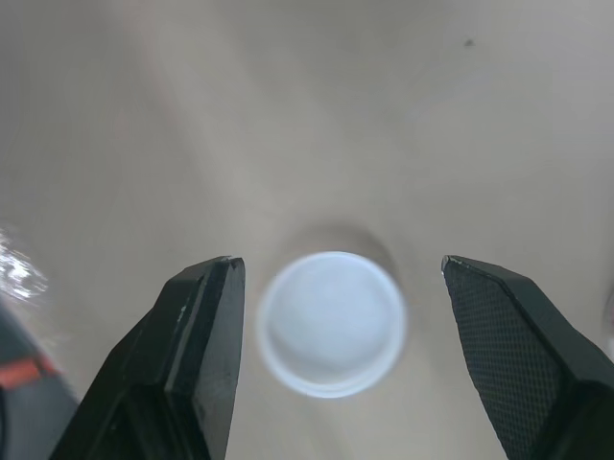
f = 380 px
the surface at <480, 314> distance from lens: 3.3 in
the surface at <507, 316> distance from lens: 2.8 in
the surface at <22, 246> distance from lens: 7.1 in
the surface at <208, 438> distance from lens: 2.5 in
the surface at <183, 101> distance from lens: 6.9 in
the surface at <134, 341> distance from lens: 2.5 in
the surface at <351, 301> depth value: 6.8 in
